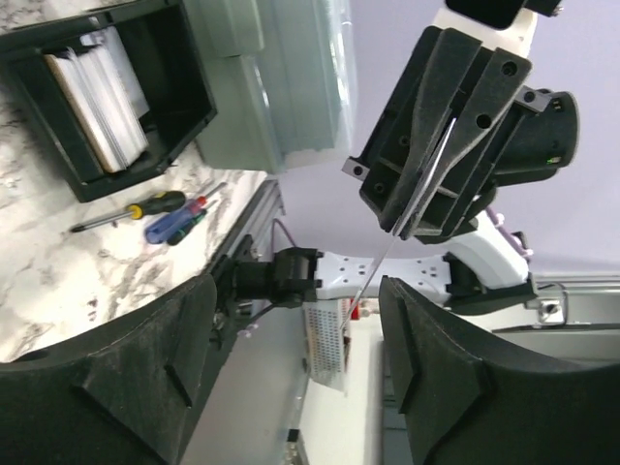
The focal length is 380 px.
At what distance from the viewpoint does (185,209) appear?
1.548 ft

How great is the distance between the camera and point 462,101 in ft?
0.64

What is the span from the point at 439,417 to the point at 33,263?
0.32 meters

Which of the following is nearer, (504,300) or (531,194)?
(504,300)

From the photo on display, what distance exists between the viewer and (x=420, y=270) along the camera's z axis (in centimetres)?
55.5

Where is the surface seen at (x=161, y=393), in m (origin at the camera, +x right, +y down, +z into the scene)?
(-0.037, 0.039, 0.093)

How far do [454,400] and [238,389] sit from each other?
2.068 ft

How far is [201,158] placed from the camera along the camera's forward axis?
543 millimetres

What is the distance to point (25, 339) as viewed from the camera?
0.911 feet

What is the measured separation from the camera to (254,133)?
1.600 feet

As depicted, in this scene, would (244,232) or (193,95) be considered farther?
(244,232)

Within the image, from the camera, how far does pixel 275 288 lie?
0.58m

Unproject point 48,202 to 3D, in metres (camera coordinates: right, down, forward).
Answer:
(-0.211, -0.027, 0.300)

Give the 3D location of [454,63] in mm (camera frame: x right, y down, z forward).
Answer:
(73, -90, 194)

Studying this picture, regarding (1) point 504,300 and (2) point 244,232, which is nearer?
(1) point 504,300

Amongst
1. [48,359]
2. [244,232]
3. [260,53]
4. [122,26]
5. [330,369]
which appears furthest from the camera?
[330,369]

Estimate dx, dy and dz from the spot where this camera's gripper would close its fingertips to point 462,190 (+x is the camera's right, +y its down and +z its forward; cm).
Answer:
(9.1, -4.5, 6.3)

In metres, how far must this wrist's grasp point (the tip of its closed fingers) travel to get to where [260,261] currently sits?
0.62

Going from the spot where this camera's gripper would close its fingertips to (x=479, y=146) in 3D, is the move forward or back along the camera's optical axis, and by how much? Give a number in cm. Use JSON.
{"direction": "forward", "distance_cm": 5.8}

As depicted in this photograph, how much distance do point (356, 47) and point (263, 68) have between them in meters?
0.32

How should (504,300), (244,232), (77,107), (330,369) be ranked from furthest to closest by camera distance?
(330,369) → (244,232) → (504,300) → (77,107)

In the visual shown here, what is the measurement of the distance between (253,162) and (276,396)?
1.794ft

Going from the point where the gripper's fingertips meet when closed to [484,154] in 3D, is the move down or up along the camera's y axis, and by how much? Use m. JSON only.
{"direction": "up", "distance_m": 0.066}

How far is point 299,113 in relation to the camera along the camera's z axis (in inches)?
18.98

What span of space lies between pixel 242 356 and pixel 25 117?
48.8 cm

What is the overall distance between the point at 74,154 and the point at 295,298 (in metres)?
0.35

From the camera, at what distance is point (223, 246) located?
60.3 centimetres
